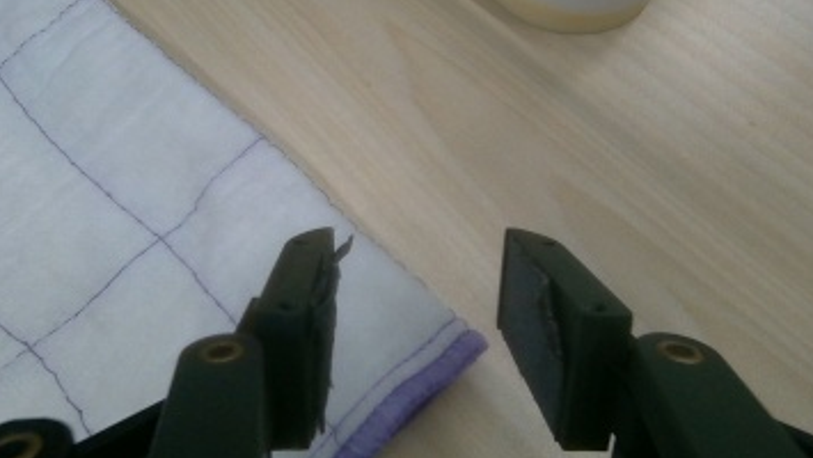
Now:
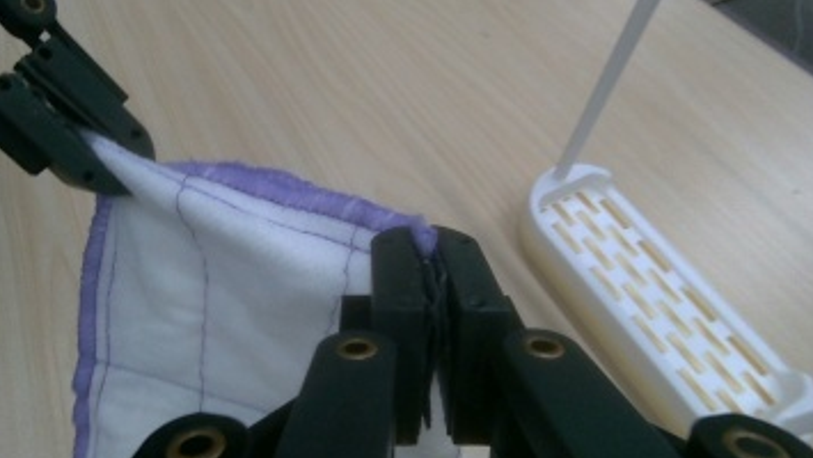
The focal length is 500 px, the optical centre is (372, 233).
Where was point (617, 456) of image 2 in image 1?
on the gripper
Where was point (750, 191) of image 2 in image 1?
out of view
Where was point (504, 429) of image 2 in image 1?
on the gripper
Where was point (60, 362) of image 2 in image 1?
out of view
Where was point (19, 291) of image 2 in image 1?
out of view
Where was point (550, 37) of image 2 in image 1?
out of view
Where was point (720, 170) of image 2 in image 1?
out of view
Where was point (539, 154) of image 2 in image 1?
out of view
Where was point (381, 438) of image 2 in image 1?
on the gripper
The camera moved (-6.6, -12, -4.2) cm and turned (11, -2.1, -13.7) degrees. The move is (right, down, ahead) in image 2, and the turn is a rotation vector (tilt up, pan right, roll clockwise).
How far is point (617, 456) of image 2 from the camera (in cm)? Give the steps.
In image 1: it moves with the camera, so can't triangulate
Depth by eye ≈ 5.0 cm
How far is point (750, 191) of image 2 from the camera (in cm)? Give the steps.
In image 1: out of view, so can't triangulate
Depth by eye ≈ 31.5 cm
